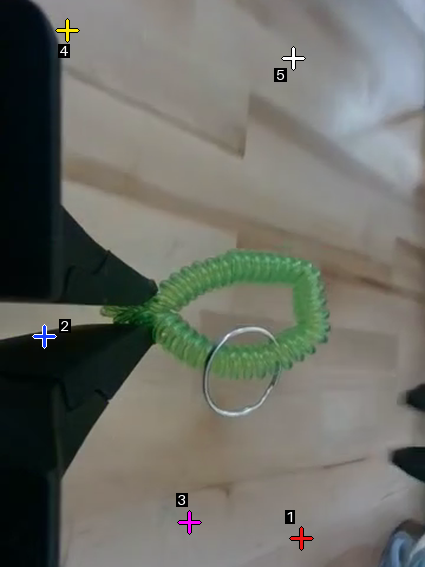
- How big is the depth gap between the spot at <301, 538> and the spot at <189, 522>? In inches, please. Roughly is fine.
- 2 inches
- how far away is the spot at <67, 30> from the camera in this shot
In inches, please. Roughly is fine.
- 6 inches
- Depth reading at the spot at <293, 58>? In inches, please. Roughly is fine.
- 10 inches
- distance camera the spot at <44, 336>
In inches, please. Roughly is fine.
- 3 inches
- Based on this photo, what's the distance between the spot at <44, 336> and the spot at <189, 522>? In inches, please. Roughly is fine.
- 6 inches
